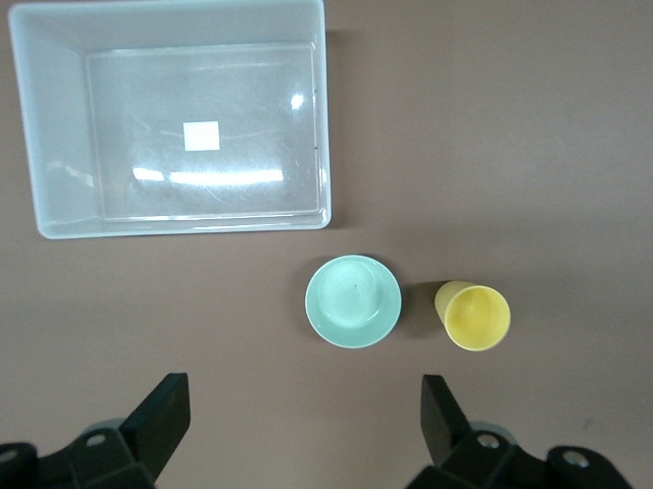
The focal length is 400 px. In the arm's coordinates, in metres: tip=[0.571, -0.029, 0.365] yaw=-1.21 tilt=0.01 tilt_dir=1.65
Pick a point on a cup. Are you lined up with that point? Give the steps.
Cup: at (472, 311)
Going straight down, the gripper lands at: (323, 273)
Gap right in the picture ~ 0.195 m
Gap up in the picture ~ -0.055 m
Picture right, in the arm's axes = (cos(yaw), sin(yaw)) = (cos(-1.21), sin(-1.21)) = (0.353, -0.936)
Picture up, in the arm's axes = (-sin(yaw), cos(yaw)) = (0.936, 0.353)
Move = gap right * picture right + gap up * picture up = 0.195 * (0.353, -0.936) + (-0.055) * (0.936, 0.353) = (0.017, -0.202) m
New position = tip + move = (0.571, -0.029) + (0.017, -0.202) = (0.588, -0.231) m
Distance to move = sqrt(0.017**2 + (-0.202)**2) = 0.203 m
Lined up (within 0.02 m)? 0.203 >= 0.02, so no
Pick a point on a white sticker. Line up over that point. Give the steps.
White sticker: at (200, 134)
Going straight down, the gripper lands at: (323, 273)
Gap right in the picture ~ -0.155 m
Gap up in the picture ~ 0.182 m
Picture right, in the arm's axes = (cos(yaw), sin(yaw)) = (cos(-1.21), sin(-1.21)) = (0.353, -0.936)
Picture up, in the arm's axes = (-sin(yaw), cos(yaw)) = (0.936, 0.353)
Move = gap right * picture right + gap up * picture up = -0.155 * (0.353, -0.936) + 0.182 * (0.936, 0.353) = (0.116, 0.209) m
New position = tip + move = (0.571, -0.029) + (0.116, 0.209) = (0.687, 0.180) m
Distance to move = sqrt(0.116**2 + 0.209**2) = 0.239 m
Lined up to begin with (within 0.02 m)? 0.239 >= 0.02, so no
